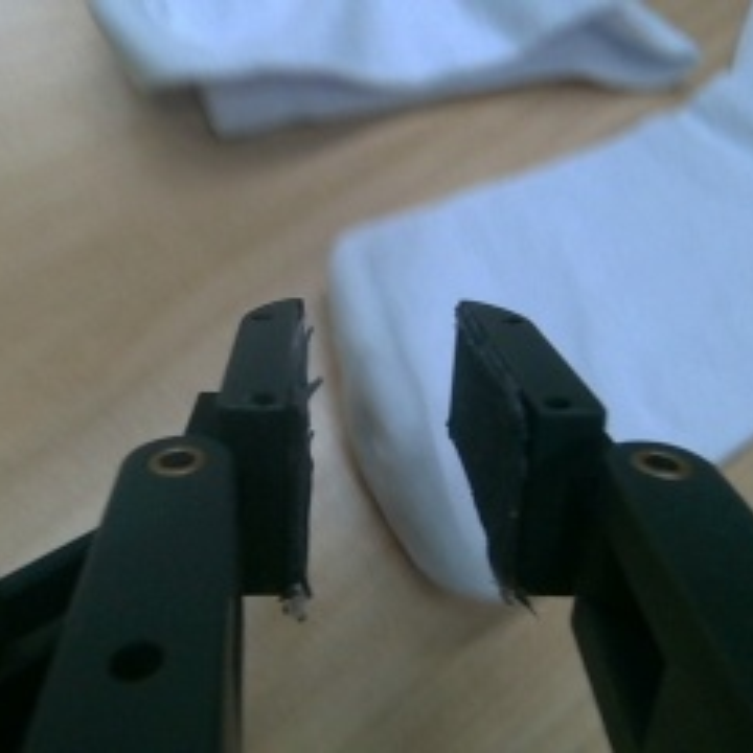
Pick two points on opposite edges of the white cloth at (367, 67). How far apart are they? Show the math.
True span ≈ 15.4 cm
Opposite edges: (130, 67), (691, 67)
Apparent span = 691 − 130 = 561 px
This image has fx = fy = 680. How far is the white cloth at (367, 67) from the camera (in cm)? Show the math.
Depth = focal length × true span ÷ apparent span = 680 × 15.4 ÷ 561 = 18.7 cm
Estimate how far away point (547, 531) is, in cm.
8.3
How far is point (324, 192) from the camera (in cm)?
16.4
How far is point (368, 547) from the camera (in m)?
0.130
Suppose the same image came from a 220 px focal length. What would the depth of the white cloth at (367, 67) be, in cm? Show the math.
Depth = focal length × true span ÷ apparent span = 220 × 15.4 ÷ 561 = 6.0 cm
